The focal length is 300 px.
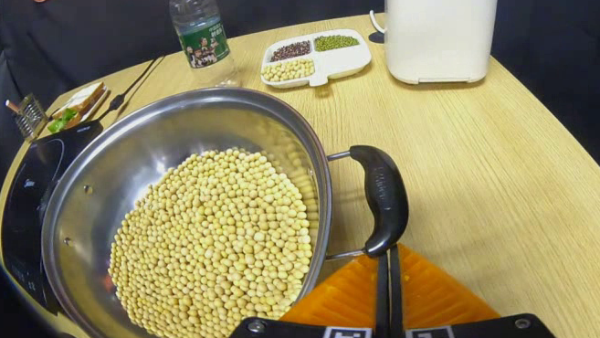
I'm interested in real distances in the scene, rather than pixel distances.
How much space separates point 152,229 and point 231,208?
91 millimetres

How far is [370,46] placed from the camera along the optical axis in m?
0.41

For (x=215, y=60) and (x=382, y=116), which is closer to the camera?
(x=382, y=116)

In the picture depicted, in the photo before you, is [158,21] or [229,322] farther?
[158,21]

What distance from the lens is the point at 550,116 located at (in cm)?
22.2

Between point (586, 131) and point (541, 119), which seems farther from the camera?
point (586, 131)

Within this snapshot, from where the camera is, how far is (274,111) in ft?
0.76

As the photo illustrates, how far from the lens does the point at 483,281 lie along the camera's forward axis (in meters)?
0.15

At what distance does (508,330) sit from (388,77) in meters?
0.34

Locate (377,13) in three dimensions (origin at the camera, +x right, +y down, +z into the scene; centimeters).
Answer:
(16.1, -40.2, 56.7)

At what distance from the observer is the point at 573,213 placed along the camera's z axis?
0.15 meters

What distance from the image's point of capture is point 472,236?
17.8 centimetres

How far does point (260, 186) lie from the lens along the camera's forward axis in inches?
10.10

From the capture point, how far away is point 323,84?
0.35 metres

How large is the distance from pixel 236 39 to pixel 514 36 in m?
0.67

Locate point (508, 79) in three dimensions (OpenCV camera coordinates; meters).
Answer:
(0.254, -0.122, 0.280)

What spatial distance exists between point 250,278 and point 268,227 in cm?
4.8

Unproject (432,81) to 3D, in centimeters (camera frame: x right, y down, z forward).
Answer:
(14.4, -10.8, 28.7)

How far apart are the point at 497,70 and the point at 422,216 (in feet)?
0.85

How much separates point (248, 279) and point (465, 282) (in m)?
0.15

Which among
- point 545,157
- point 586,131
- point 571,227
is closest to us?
point 571,227

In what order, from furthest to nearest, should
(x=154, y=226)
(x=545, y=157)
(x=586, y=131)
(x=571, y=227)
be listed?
(x=586, y=131)
(x=154, y=226)
(x=545, y=157)
(x=571, y=227)

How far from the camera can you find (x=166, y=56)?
59.6 cm
